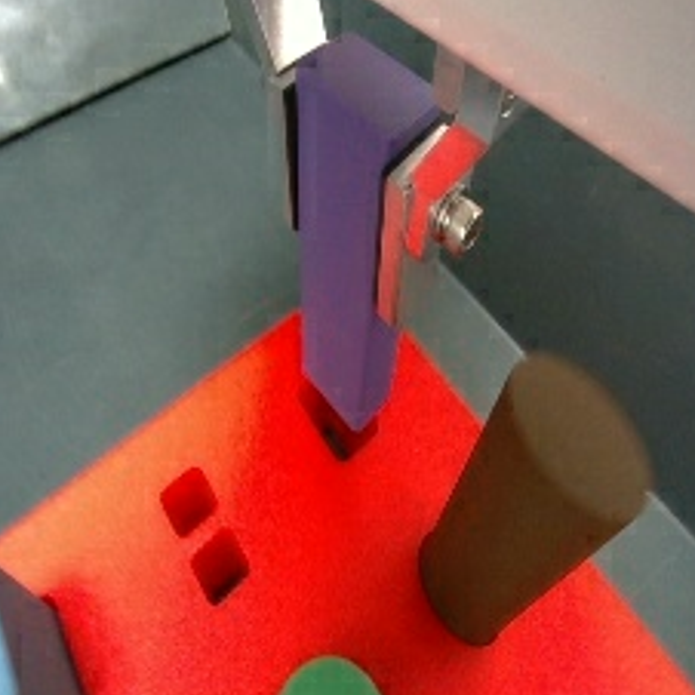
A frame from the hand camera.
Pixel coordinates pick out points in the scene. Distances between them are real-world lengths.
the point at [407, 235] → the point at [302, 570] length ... 113 mm
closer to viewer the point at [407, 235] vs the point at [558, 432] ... the point at [558, 432]
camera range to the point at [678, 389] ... 248 mm
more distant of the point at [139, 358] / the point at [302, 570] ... the point at [139, 358]
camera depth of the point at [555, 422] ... 109 mm
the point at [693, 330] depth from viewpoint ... 236 mm
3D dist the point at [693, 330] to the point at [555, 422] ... 177 mm
